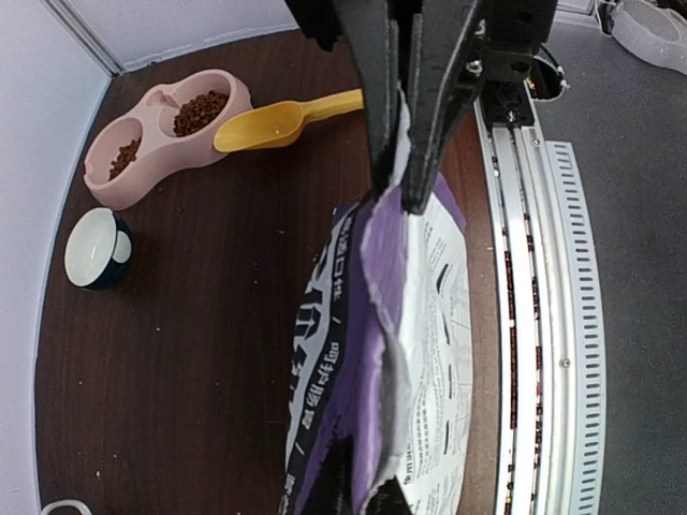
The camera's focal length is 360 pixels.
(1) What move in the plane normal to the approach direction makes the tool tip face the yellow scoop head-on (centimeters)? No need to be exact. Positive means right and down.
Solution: (-11, -8)
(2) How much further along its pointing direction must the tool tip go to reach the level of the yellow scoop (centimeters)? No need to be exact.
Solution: 40
